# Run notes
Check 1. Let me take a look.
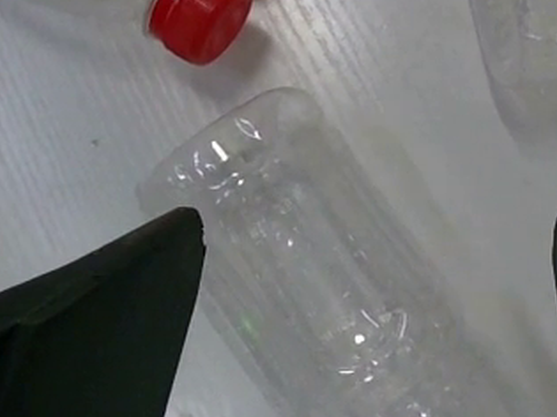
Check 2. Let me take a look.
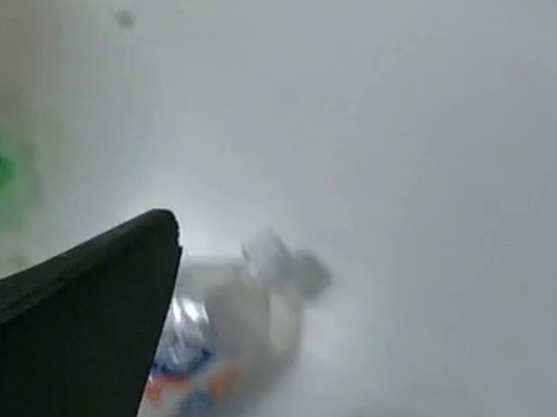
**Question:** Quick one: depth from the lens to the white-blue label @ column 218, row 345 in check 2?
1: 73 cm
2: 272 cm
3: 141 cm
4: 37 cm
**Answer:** 4

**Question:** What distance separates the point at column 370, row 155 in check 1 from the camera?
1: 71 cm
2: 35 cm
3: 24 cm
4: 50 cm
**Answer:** 3

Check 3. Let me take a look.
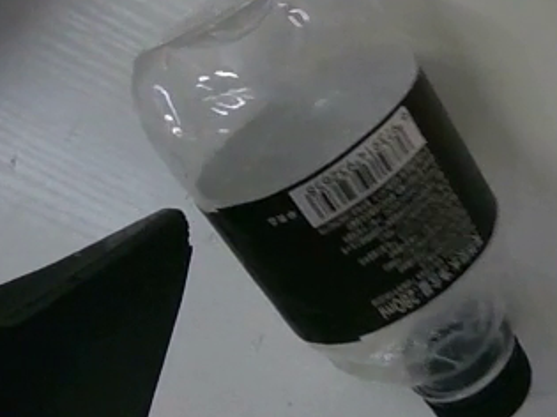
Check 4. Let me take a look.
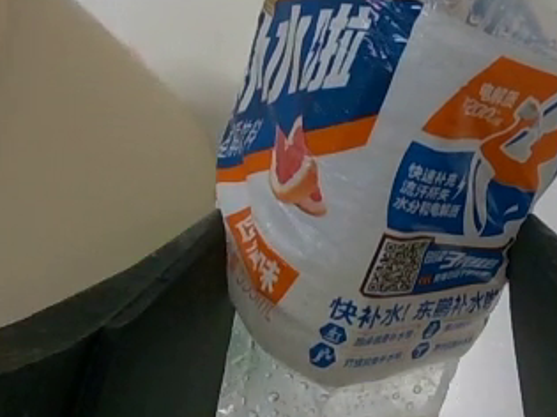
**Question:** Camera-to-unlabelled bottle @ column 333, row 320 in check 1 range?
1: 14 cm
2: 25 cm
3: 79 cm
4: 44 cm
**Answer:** 2

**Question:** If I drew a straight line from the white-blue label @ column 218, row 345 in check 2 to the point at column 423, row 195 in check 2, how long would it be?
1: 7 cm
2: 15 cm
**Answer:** 2

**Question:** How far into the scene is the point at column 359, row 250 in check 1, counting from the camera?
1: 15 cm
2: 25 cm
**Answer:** 2

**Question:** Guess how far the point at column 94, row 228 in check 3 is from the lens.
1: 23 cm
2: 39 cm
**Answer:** 1

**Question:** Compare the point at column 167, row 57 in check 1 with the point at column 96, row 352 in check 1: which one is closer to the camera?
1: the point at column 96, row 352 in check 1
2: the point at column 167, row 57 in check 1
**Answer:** 1

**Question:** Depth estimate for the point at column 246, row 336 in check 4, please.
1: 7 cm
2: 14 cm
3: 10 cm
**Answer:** 2

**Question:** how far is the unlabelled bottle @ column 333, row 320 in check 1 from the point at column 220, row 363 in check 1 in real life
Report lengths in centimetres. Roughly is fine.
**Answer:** 4 cm

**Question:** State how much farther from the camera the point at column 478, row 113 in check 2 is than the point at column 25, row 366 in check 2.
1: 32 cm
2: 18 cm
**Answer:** 1

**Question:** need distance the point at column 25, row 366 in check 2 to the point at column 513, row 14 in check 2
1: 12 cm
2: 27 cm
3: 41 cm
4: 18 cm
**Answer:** 3

